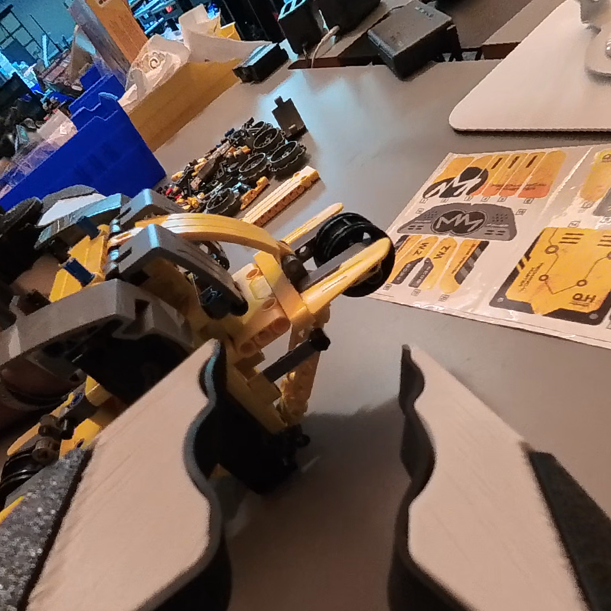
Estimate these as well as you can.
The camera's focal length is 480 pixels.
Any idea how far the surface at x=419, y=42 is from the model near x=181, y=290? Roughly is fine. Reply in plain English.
Measured in 3D, the distance from the surface at x=419, y=42 to the model near x=181, y=290 is 40 cm.

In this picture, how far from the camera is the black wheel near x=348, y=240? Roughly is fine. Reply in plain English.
The black wheel near x=348, y=240 is at a depth of 20 cm.

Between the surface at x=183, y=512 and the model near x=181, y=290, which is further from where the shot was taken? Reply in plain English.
Ranking the model near x=181, y=290 and the surface at x=183, y=512 by depth, the farther comes out as the model near x=181, y=290.

